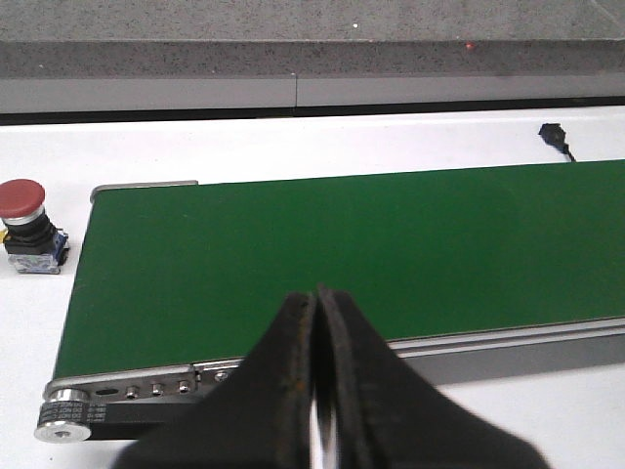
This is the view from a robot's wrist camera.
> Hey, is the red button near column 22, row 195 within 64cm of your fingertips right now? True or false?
true
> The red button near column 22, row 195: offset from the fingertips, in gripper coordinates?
left 20.7cm, down 3.9cm, forward 24.1cm
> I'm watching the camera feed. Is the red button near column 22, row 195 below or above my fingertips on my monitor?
above
